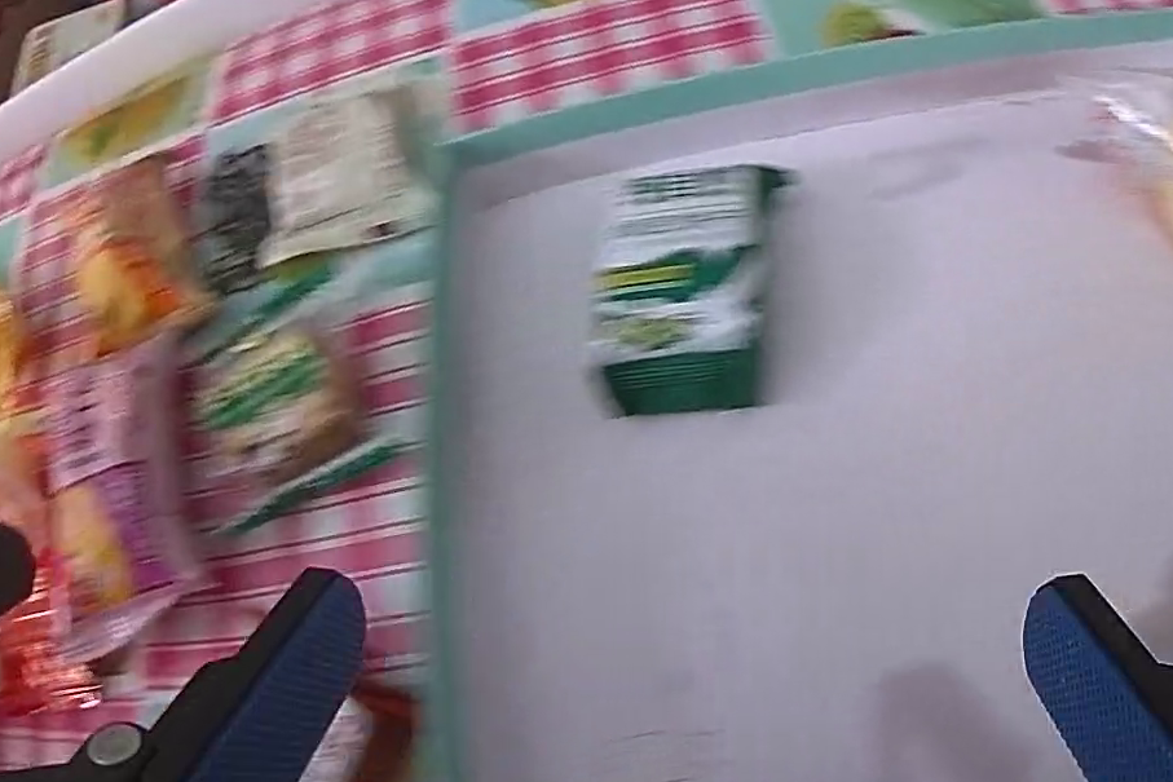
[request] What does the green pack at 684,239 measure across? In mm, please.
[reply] The physical width of the green pack at 684,239 comes out to 46 mm.
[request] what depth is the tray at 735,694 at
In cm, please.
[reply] From where the picture was taken, the tray at 735,694 is about 17.4 cm away.
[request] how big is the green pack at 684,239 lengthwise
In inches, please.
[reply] The span of the green pack at 684,239 along its longest direction is 2.7 in.
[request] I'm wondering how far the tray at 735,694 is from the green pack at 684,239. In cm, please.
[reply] The estimated distance from the tray at 735,694 to the green pack at 684,239 is 11.7 cm.
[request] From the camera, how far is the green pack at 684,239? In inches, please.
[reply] The green pack at 684,239 has a depth from the camera of 8.3 in.
